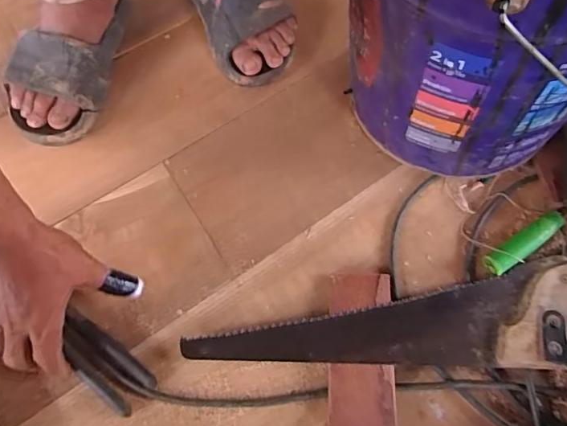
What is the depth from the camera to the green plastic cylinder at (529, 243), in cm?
52.9
